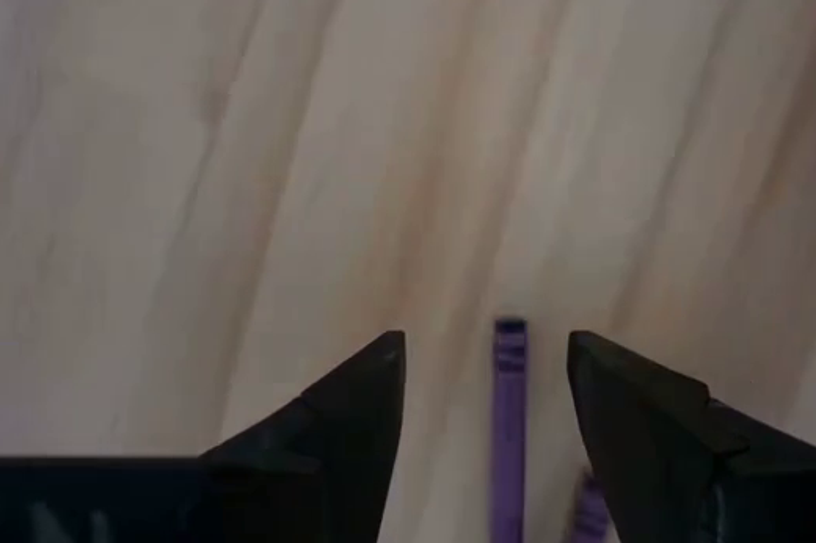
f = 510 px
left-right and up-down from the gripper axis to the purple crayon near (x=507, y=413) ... Right by 0 centimeters and down by 2 centimeters.
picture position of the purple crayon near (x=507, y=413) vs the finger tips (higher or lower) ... Lower.
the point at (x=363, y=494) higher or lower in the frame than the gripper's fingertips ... Lower.
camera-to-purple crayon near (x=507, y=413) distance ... 13 centimeters.
